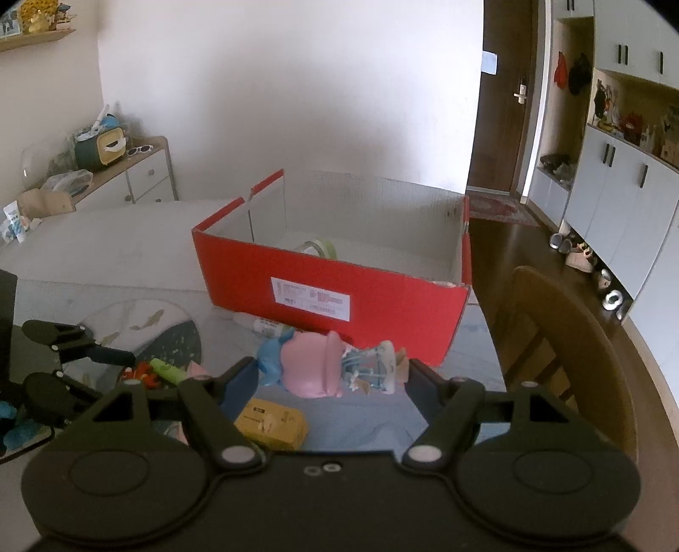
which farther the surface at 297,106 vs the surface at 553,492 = The surface at 297,106
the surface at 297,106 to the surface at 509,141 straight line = 2186 mm
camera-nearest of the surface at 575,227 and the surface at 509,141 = The surface at 575,227
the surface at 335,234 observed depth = 474 mm
